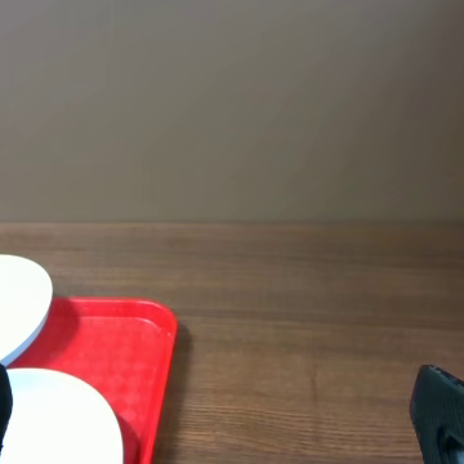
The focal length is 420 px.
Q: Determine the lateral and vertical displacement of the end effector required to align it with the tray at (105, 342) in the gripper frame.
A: Left by 100 millimetres / down by 184 millimetres
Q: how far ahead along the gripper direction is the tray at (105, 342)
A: About 237 millimetres
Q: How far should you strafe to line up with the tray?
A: Left by 100 millimetres
